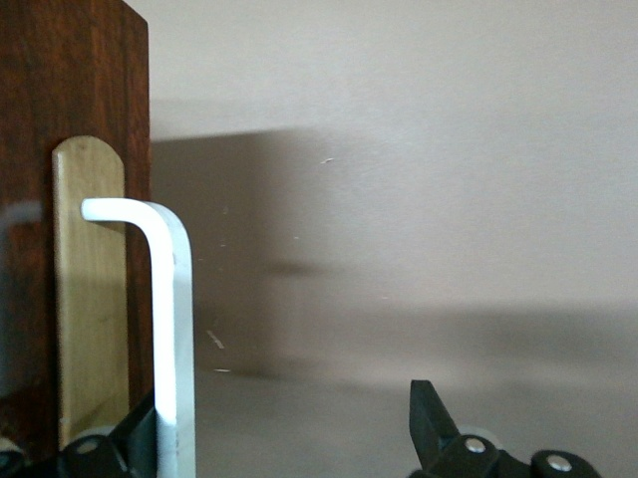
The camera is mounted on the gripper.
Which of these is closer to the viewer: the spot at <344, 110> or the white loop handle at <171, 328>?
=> That's the white loop handle at <171, 328>.
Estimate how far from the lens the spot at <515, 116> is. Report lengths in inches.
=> 8.9 inches, roughly.
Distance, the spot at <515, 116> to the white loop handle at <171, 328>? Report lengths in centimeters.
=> 21.9 centimeters or so.
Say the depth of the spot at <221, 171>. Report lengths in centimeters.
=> Maybe 27.3 centimeters.
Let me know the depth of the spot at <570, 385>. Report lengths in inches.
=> Approximately 8.9 inches.
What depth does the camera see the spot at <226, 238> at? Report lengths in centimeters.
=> Roughly 27.4 centimeters from the viewpoint.
